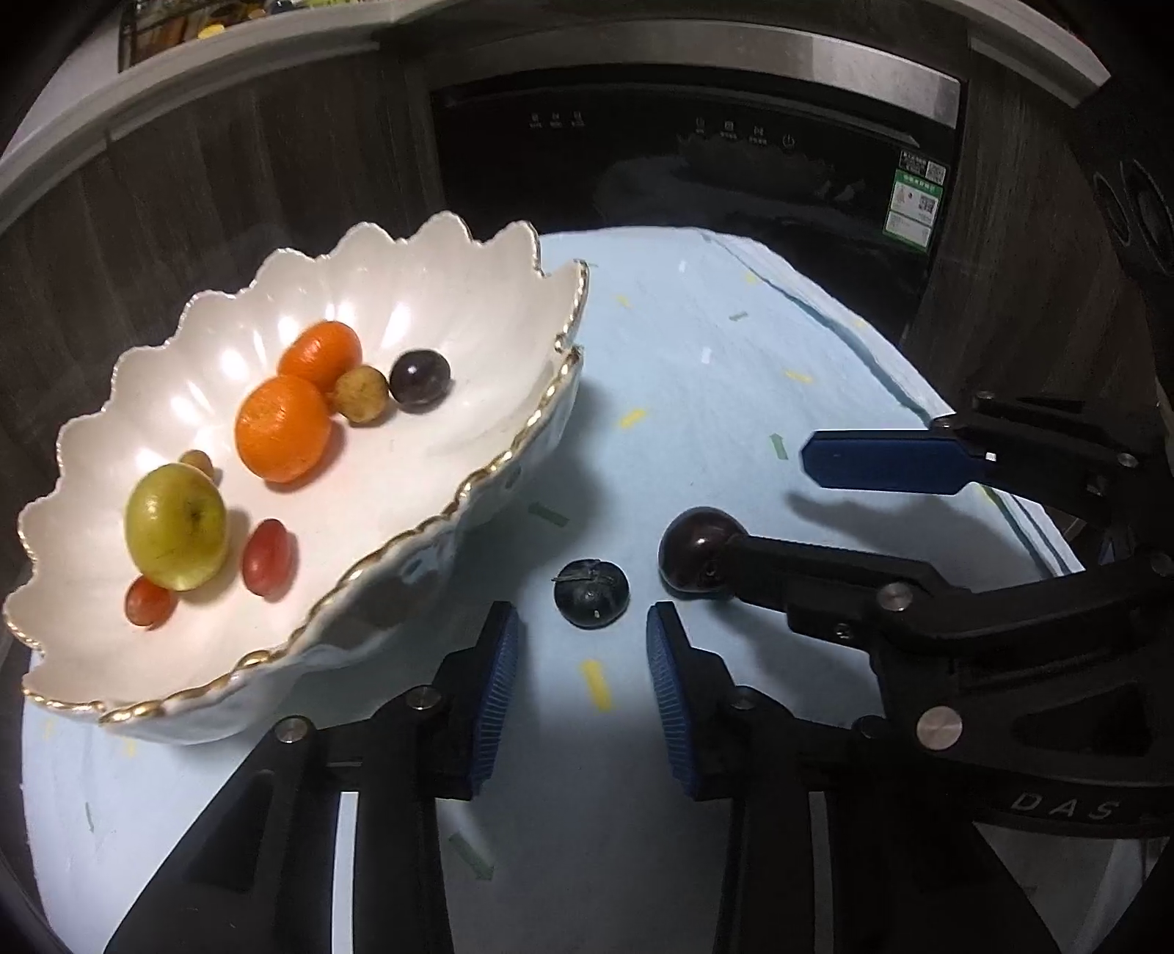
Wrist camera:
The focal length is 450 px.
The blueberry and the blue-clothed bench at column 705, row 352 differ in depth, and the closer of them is the blueberry.
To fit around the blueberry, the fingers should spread 0.9in.
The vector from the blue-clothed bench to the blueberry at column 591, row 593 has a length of 5.9in.
